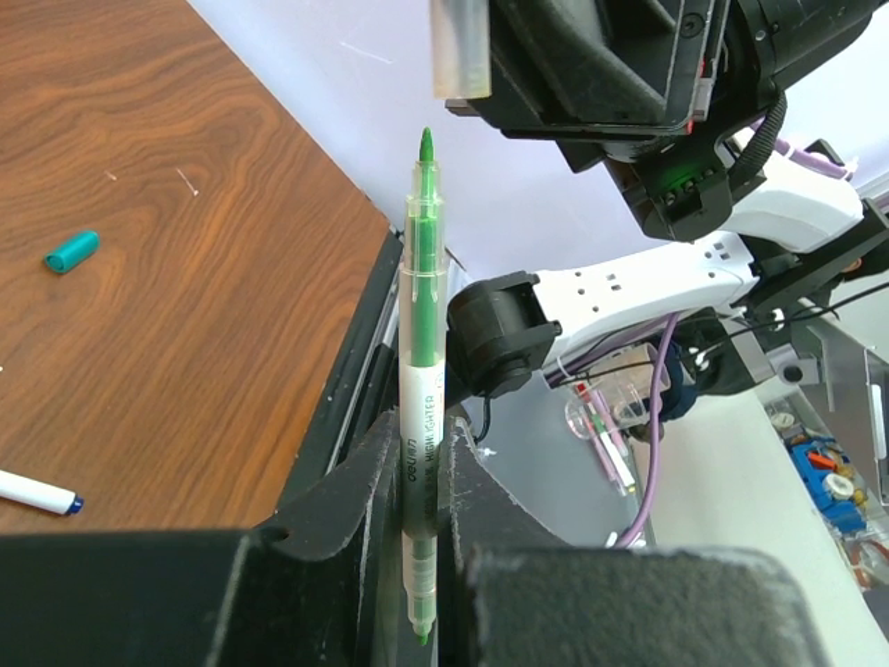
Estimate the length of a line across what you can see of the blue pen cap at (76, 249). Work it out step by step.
Real size ≈ 3.2 cm
Edge pixels: (51, 268), (98, 234)
Apparent size = √((98 − 51)² + (268 − 234)²) = 58 px
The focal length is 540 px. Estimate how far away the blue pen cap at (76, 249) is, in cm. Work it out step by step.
Distance from the camera = focal length × real size ÷ apparent size = 540 × 3.2 ÷ 58 = 29.8 cm
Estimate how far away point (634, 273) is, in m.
0.45
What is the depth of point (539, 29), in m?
0.10
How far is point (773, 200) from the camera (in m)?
0.35
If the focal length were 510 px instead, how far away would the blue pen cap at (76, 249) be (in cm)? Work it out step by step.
Distance from the camera = focal length × real size ÷ apparent size = 510 × 3.2 ÷ 58 = 28.1 cm
